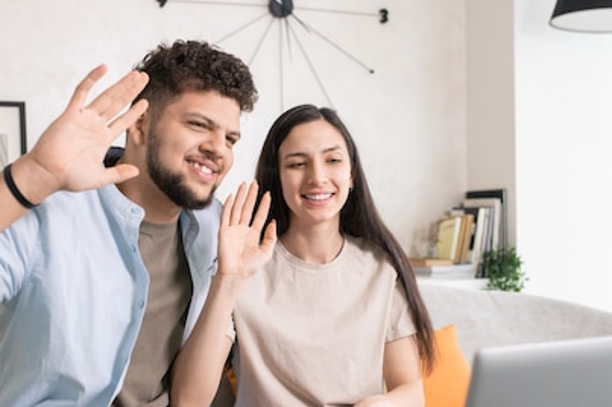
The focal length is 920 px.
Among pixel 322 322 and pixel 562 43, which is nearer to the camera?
pixel 322 322

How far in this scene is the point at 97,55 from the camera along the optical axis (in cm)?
351

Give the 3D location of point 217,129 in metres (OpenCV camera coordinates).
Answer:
(-0.17, -0.14, 1.79)

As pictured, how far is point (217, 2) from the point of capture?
3716mm

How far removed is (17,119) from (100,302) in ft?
6.57

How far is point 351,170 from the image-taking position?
2.04m

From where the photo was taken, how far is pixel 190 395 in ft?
5.58

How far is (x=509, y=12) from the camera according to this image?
3.98 meters

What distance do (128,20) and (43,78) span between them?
40 centimetres

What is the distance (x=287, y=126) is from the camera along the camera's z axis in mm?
2002

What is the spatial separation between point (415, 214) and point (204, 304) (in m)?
2.44

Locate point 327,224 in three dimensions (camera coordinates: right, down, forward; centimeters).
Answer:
(5, 4, 199)

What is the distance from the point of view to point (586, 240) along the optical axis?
4128mm

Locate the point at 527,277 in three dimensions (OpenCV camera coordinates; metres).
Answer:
(0.95, 0.32, 3.96)

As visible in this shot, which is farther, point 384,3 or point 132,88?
point 384,3

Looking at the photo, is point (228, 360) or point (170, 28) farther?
point (170, 28)

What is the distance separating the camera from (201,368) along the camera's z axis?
1.68m

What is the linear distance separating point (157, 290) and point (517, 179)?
2495 millimetres

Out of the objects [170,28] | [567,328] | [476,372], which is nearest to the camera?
[476,372]

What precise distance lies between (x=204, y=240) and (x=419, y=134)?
2450 millimetres

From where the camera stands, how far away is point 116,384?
5.12 ft

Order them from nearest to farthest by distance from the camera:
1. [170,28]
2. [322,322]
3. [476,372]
[476,372]
[322,322]
[170,28]

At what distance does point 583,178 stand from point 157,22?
197 cm
